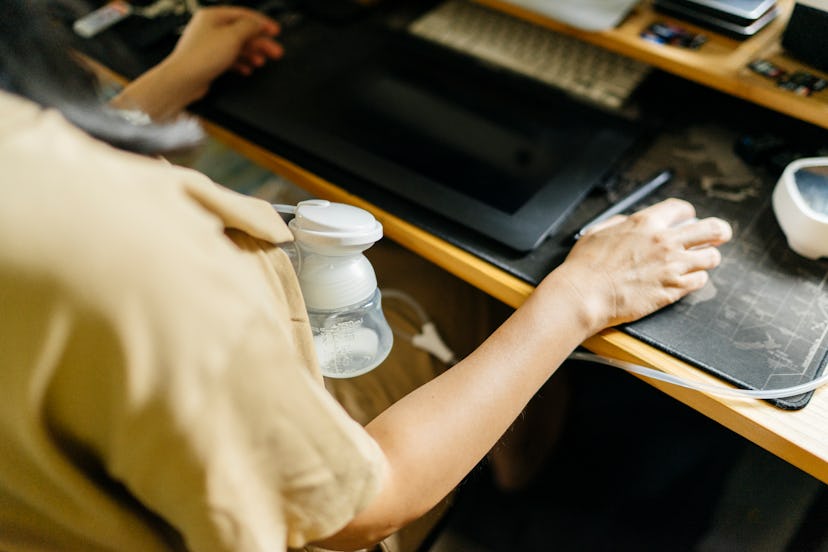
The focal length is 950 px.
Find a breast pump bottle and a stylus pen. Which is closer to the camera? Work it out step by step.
Breast pump bottle: at (340, 285), depth ≈ 72.2 cm
Stylus pen: at (629, 199), depth ≈ 84.6 cm
Comparison: 72.2 < 84.6
Closer: breast pump bottle
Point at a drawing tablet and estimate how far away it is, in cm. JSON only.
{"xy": [438, 129], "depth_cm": 94.6}
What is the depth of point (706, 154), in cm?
89.9
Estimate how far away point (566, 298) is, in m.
0.74
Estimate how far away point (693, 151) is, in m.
0.90
